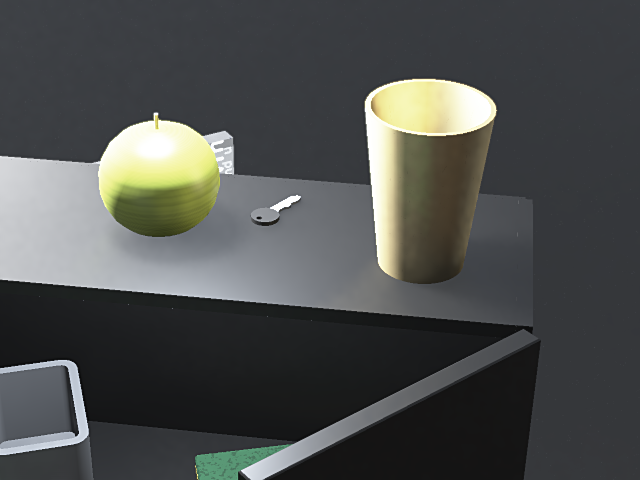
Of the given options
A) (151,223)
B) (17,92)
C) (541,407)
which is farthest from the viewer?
(17,92)

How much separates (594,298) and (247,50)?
1976 millimetres

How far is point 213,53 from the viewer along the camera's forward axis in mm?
5010

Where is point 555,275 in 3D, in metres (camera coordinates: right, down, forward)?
(0.661, 0.100, 3.700)

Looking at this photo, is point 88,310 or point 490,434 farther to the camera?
point 88,310

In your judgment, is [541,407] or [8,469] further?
[541,407]

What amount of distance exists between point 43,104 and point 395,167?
4.00 m

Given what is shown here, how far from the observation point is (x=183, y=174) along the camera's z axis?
80.7cm

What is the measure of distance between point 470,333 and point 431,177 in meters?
0.10

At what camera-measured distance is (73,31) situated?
5.18m

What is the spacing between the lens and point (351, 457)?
688 millimetres

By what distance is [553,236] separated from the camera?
12.738 feet

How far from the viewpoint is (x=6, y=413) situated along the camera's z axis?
101.0 cm

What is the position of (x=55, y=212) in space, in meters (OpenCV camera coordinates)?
(-0.175, -0.018, 0.872)

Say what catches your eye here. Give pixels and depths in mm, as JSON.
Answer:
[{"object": "key", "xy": [272, 212], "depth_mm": 870}]

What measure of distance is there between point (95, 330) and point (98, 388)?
0.06m

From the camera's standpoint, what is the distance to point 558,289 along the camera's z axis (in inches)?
143.23

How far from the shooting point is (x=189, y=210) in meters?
0.82
